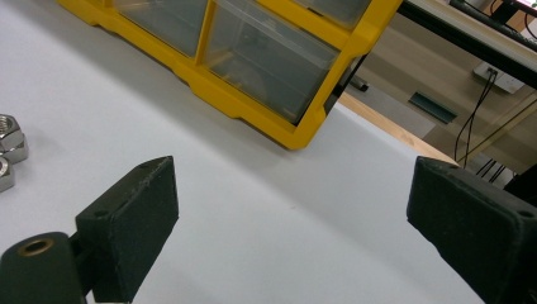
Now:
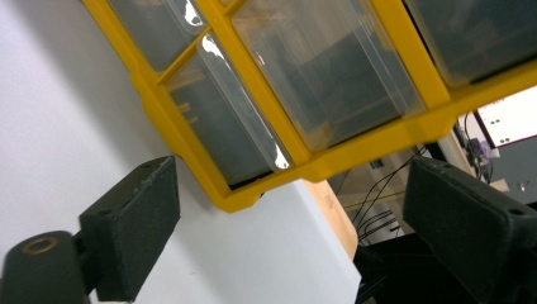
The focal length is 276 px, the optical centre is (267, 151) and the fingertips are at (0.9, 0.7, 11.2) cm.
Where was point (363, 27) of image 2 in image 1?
out of view
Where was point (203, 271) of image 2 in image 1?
[302, 206]
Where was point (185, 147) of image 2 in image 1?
[245, 107]
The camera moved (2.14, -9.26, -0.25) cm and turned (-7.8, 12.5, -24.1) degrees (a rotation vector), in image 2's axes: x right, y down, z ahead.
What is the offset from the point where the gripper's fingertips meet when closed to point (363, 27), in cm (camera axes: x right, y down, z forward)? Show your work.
Same point in image 1: out of view, so can't triangulate
Estimated depth ≈ 14.9 cm
Right of the camera = (x - centre x) * depth / focal length = (363 - 267) * 14.9 / 276 = 5.2 cm
Down from the camera = (y - centre y) * depth / focal length = (27 - 151) * 14.9 / 276 = -6.7 cm
From the fingertips = (right, down, depth) - fingertips = (5.2, -6.7, 14.9) - (0.9, 0.7, 11.2) = (4.3, -7.4, 3.7) cm
If I closed now, would that point be between the fingertips? no
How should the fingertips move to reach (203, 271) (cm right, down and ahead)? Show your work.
Same point in image 1: (302, 206)
Lens distortion: small
Corrected for the turn = (302, 206) rotated by (7.8, -12.5, 24.1) degrees = (226, 166)
Parallax in y = 166 - 271 = -105 px
Pixels from centre = 166 - 151 = 15 px
Depth = (focal length * move down - pixels from centre * move ahead) / parallax = (276 * (-9.26) - 15 * (-0.25)) / (-105) = (-2555.76 - (-3.75)) / (-105) = -2552.01 / (-105) = 24.3 cm
Right of the camera = (x - centre x) * depth / focal length = (203 - 267) * 24.3 / 276 = -5.6 cm
Down from the camera = (y - centre y) * depth / focal length = (271 - 151) * 24.3 / 276 = 10.6 cm
From the fingertips = (right, down, depth) - fingertips = (-5.6, 10.6, 24.3) - (0.9, 0.7, 11.2) = (-6.5, 9.9, 13.1) cm
If I closed now, would that point be between the fingertips? no
